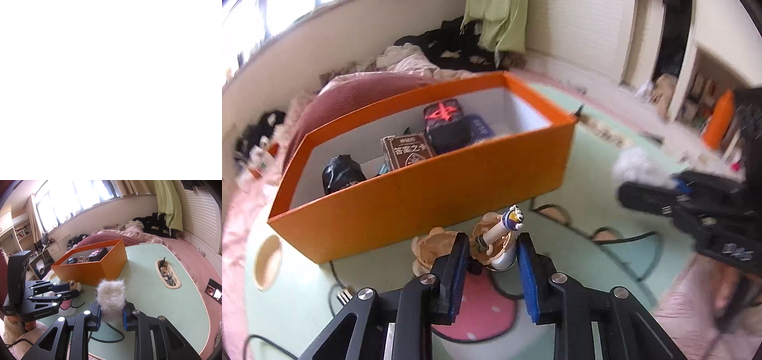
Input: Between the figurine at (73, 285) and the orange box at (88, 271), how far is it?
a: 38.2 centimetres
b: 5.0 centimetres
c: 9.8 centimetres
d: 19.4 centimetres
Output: b
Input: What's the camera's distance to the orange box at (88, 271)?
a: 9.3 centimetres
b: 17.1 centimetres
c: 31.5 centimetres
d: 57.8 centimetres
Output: b
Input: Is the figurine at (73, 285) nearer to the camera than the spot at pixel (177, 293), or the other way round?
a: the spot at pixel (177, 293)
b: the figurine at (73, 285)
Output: a
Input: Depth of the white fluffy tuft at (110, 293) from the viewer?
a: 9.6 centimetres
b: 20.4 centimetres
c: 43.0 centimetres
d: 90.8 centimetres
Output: a
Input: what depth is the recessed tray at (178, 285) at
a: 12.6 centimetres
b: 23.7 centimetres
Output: a
